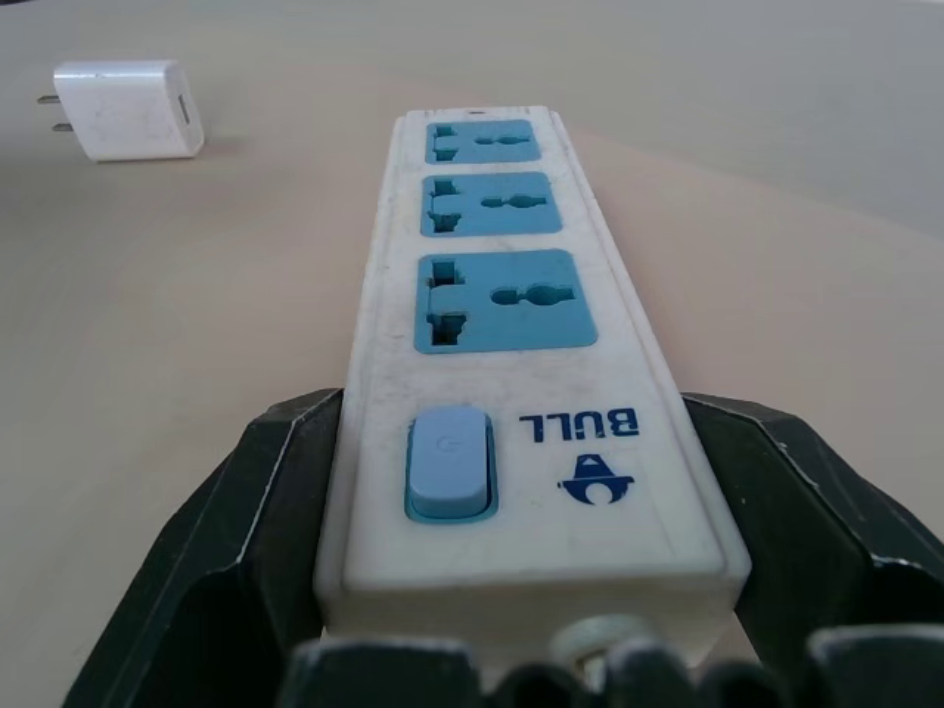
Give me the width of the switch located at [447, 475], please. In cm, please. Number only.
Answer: 1
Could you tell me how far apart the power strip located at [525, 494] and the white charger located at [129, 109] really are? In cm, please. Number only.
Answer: 21
